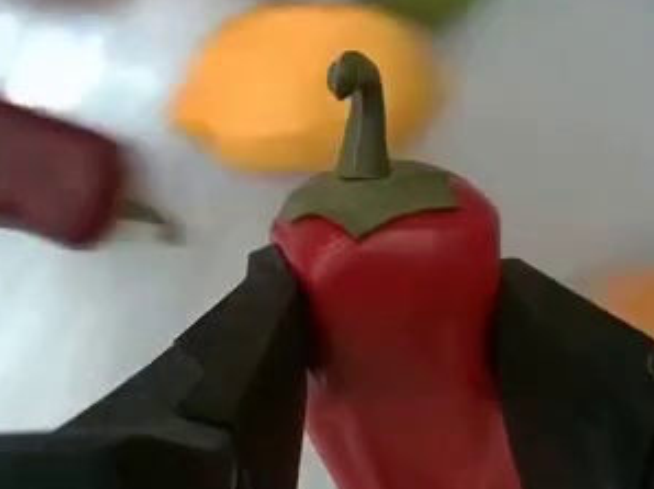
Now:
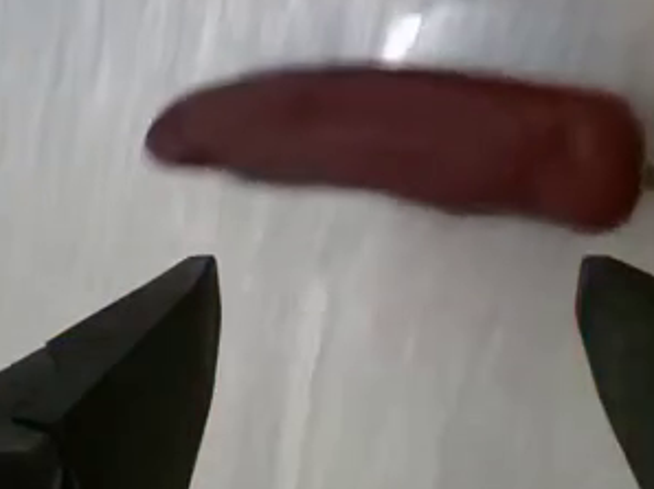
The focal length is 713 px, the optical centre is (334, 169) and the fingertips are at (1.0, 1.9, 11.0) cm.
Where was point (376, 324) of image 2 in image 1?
out of view
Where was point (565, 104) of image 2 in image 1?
[63, 134]
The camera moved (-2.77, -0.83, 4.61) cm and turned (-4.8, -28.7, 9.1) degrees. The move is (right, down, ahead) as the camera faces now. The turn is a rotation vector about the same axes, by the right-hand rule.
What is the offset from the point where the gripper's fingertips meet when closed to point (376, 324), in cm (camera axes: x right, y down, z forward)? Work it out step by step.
In image 1: out of view, so can't triangulate
Depth ≈ 22.3 cm
Right of the camera = (x - centre x) * depth / focal length = (376 - 334) * 22.3 / 713 = 1.3 cm
Down from the camera = (y - centre y) * depth / focal length = (324 - 169) * 22.3 / 713 = 4.8 cm
Offset = (right, down, depth) - fingertips = (1.3, 4.8, 22.3) - (1.0, 1.9, 11.0) = (0.3, 2.9, 11.3) cm
Would the fingertips close on that exact spot? no
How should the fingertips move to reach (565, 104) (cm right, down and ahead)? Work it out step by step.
In image 1: (63, 134)
Lens distortion: small
With the camera's turn undone = (63, 134) rotated by (4.8, 28.7, -9.1) degrees = (424, 90)
Parallax in x = 424 - 565 = -141 px
Pixels from centre = 424 - 334 = 90 px
Depth = (focal length * move right - pixels from centre * move ahead) / parallax = (713 * (-2.77) - 90 * 4.61) / (-141) = (-1975.01 - 414.9) / (-141) = -2389.91 / (-141) = 16.9 cm
Right of the camera = (x - centre x) * depth / focal length = (565 - 334) * 16.9 / 713 = 5.5 cm
Down from the camera = (y - centre y) * depth / focal length = (104 - 169) * 16.9 / 713 = -1.5 cm
Offset = (right, down, depth) - fingertips = (5.5, -1.5, 16.9) - (1.0, 1.9, 11.0) = (4.5, -3.4, 5.9) cm
Would the fingertips close on that exact spot? no
